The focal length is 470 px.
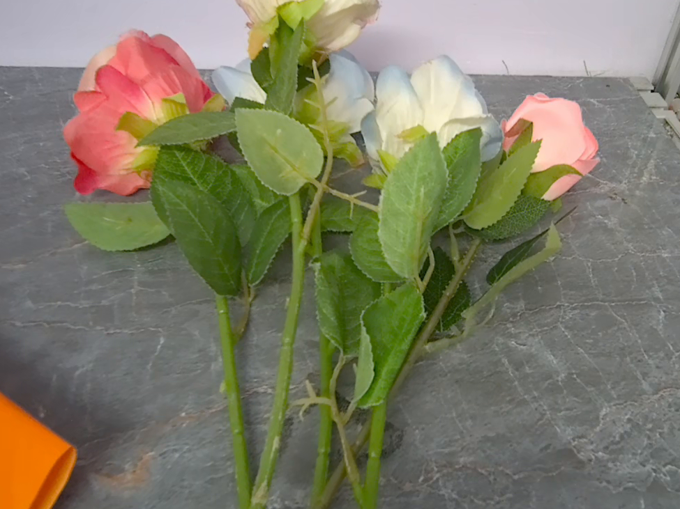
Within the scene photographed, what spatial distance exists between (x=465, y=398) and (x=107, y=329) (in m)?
0.160

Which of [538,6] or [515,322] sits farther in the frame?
[538,6]

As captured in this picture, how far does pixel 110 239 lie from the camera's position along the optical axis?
0.271 m

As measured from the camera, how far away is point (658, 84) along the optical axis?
0.382 m

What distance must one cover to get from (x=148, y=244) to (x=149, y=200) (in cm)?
4.5

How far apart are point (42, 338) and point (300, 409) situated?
0.118m

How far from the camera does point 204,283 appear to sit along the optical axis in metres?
0.251

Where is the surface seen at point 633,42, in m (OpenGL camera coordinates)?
(0.261, 0.180, -0.384)

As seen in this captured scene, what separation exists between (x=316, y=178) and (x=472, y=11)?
0.258 meters

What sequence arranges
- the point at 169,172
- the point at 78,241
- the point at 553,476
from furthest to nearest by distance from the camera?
the point at 78,241, the point at 169,172, the point at 553,476

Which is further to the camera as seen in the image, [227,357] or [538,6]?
[538,6]

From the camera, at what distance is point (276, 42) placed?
0.899 ft

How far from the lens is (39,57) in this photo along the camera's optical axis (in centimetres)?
45.1

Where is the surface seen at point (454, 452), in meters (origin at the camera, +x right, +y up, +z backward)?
(0.045, -0.073, -0.175)

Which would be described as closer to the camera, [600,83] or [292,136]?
[292,136]

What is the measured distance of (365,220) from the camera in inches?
8.60

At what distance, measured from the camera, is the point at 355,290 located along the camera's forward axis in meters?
0.207

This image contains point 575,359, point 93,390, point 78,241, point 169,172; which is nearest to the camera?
point 575,359

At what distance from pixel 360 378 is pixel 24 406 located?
13.2 centimetres

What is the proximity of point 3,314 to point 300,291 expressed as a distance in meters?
0.136

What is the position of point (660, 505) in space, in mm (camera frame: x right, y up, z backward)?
(119, -89, -147)

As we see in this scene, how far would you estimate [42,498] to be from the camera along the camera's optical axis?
17.9 cm

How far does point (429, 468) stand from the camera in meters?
0.172
